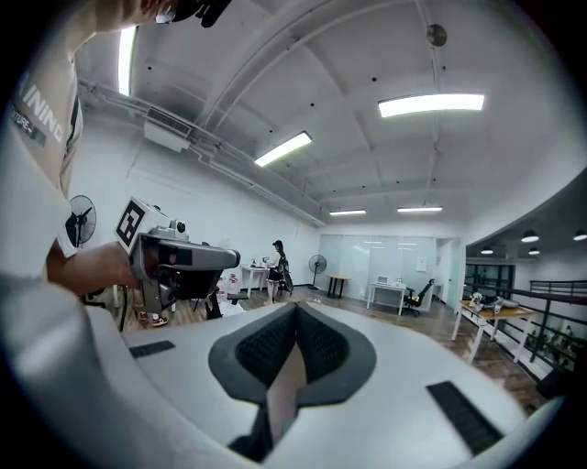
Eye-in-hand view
1. What is the true 3D distance from the spot at pixel (337,298) to the spot at pixel (363,202) in metres? Just the number.
3.7
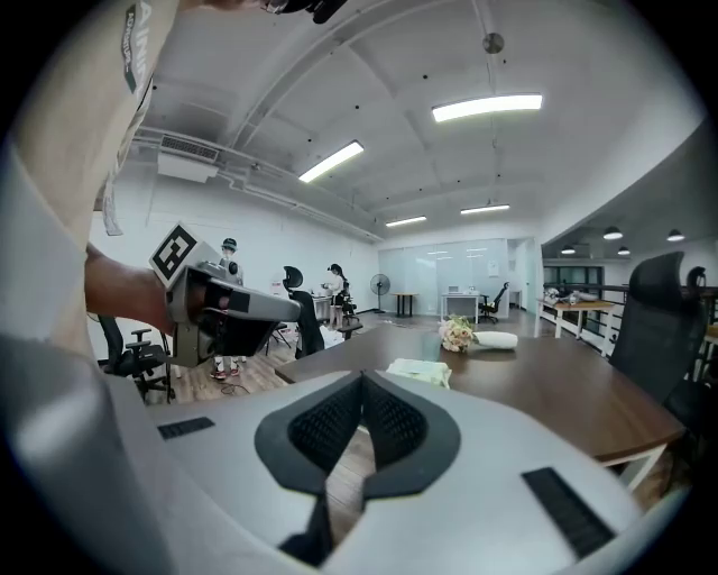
2. What is the true 3D distance from the spot at pixel (470,233) to the spot at pixel (387,216) in metres? Just the number.
2.9
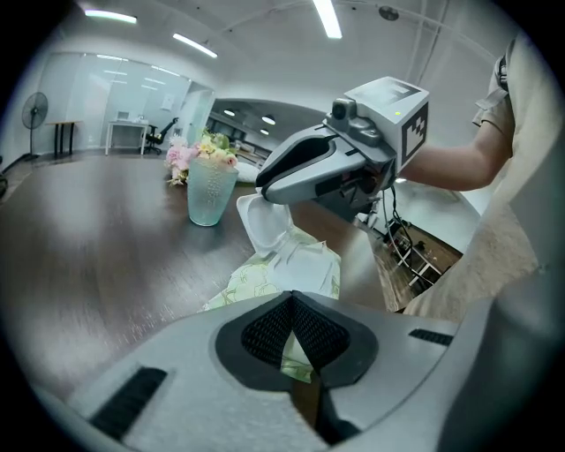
3. What is the true 3D distance from the spot at pixel (165,180) to the spot at pixel (210,204) in metres? Just the number.
0.2
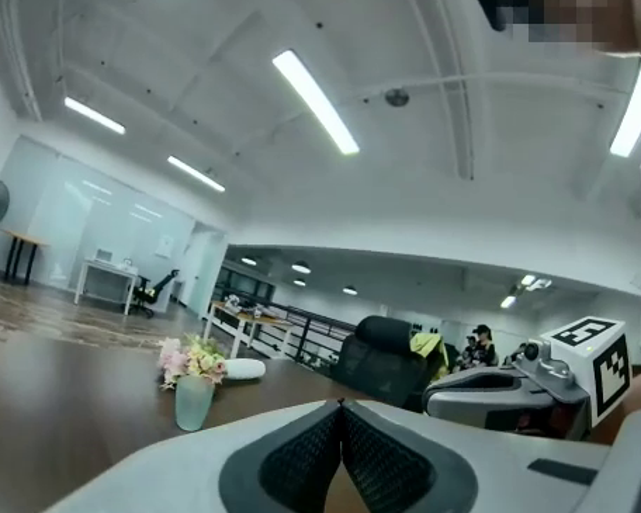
4. What is the true 3D distance from the spot at pixel (437,177) to the spot at pixel (217,137) in metres? Just the number.
4.1
